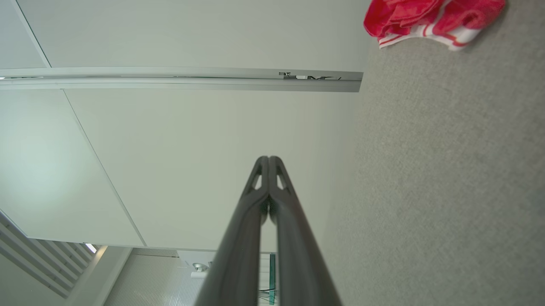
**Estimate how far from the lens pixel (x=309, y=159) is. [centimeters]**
roughly 82.4cm

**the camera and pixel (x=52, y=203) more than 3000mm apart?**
no

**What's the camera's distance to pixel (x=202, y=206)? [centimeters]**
roughly 101.4cm

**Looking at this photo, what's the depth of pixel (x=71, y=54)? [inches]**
roughly 24.5in

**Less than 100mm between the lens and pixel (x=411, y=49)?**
no

